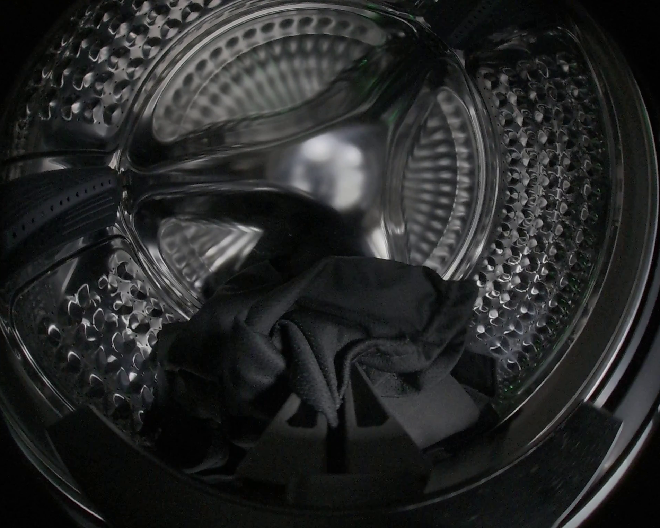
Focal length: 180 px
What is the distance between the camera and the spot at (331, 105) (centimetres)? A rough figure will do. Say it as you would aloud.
Twelve centimetres.
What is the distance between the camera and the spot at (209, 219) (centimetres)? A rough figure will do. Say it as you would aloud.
Sixteen centimetres.
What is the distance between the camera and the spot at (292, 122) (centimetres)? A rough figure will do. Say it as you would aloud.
Twelve centimetres.
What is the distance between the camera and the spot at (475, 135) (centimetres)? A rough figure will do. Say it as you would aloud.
Nineteen centimetres.
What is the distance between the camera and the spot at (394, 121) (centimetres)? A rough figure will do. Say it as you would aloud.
Thirteen centimetres.
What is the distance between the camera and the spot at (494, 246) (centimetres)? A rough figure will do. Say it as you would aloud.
Twenty centimetres.
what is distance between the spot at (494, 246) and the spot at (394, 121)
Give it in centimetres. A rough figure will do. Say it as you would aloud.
Twenty-two centimetres.
